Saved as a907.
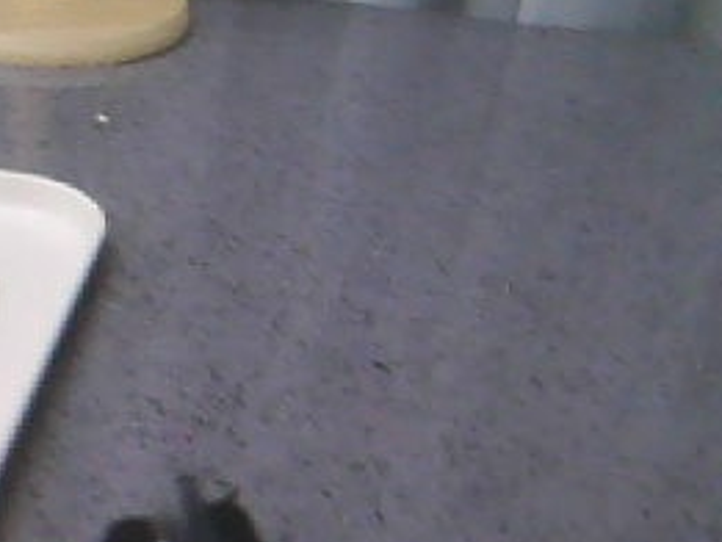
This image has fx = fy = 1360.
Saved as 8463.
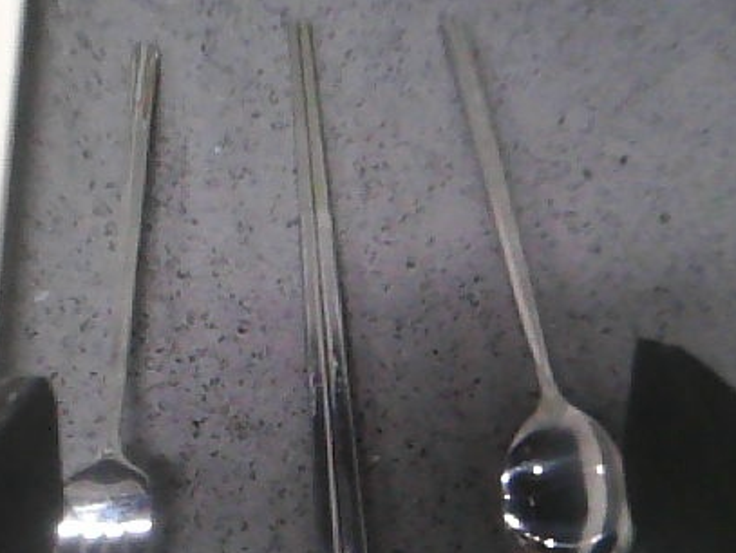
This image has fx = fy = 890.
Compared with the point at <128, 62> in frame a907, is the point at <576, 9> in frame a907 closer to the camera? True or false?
False.
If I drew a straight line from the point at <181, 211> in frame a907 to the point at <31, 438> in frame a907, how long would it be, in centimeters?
Around 14.5 cm.
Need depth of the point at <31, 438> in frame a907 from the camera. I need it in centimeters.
Around 34.6 cm.
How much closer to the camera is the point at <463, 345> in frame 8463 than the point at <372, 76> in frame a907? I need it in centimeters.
35.0 cm.
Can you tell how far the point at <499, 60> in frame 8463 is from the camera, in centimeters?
Around 30.3 cm.
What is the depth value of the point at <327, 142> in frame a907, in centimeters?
Around 54.7 cm.
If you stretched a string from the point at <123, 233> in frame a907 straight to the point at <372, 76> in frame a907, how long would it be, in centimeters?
Around 20.3 cm.
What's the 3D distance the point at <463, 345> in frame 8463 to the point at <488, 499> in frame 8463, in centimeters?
Around 4.4 cm.
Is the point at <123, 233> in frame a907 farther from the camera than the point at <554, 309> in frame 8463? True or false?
True.
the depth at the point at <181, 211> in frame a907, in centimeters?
Around 47.4 cm.
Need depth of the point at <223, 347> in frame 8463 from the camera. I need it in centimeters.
Around 26.7 cm.
